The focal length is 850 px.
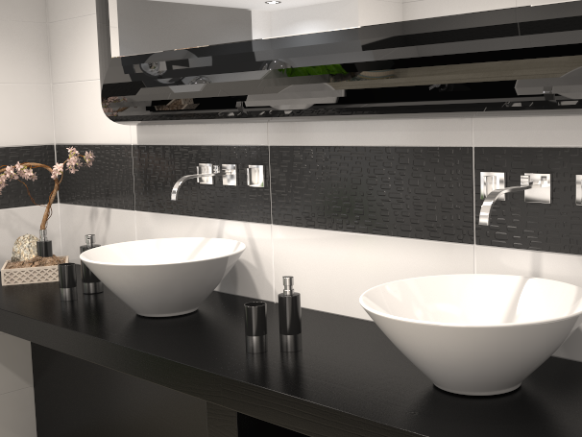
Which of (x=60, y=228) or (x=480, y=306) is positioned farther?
(x=60, y=228)

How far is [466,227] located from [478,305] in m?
0.26

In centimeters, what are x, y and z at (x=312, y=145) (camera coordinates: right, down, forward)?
(7, -24, 282)

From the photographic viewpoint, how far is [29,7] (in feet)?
12.9

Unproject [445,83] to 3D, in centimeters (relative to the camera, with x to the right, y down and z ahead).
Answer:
(39, -34, 214)

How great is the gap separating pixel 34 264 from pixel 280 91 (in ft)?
5.21

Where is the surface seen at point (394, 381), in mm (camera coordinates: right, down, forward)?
(255, 402, 2097)

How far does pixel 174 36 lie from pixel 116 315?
3.17ft

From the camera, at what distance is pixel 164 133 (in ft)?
11.2

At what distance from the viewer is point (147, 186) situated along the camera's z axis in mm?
3549

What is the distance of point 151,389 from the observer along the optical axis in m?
3.34

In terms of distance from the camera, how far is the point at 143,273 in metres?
2.71

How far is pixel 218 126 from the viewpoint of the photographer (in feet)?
10.4

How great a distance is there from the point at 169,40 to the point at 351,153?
748 millimetres

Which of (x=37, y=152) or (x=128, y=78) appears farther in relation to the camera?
(x=37, y=152)

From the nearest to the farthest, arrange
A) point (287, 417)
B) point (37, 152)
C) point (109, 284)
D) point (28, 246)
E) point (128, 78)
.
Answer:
point (287, 417)
point (109, 284)
point (128, 78)
point (28, 246)
point (37, 152)

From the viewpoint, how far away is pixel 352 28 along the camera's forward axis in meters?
2.29

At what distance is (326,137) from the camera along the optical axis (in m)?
2.77

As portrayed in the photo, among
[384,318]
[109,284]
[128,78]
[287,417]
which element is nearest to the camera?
[384,318]

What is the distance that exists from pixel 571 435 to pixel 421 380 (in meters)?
0.46

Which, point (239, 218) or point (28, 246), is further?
point (28, 246)

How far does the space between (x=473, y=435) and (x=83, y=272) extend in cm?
200

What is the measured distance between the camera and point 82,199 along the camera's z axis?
3941mm
